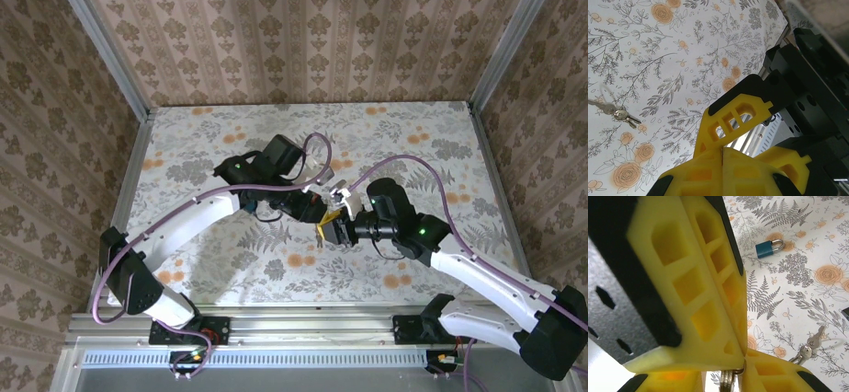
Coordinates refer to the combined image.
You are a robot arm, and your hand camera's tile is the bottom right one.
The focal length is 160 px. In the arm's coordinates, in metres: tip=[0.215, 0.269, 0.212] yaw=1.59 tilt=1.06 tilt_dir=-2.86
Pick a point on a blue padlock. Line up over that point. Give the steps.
Blue padlock: pixel (769, 248)
Going straight down, the gripper lands at: (721, 354)
Gap right in the image ~ 0.040 m
Gap up in the image ~ 0.249 m
Image right, in the arm's axes = (cos(yaw), sin(yaw)) = (cos(1.59), sin(1.59)) = (-0.019, 1.000)
Image up, in the arm's axes = (-sin(yaw), cos(yaw)) = (-1.000, -0.019)
Move = gap right * image right + gap up * image up = 0.040 * (-0.019, 1.000) + 0.249 * (-1.000, -0.019) = (-0.250, 0.035) m
New position = tip + move = (0.215, 0.269) + (-0.250, 0.035) = (-0.035, 0.304) m
Length of the move = sqrt((-0.250)**2 + 0.035**2) = 0.252 m
Lined up before moving (within 0.02 m)? 0.252 >= 0.02, so no
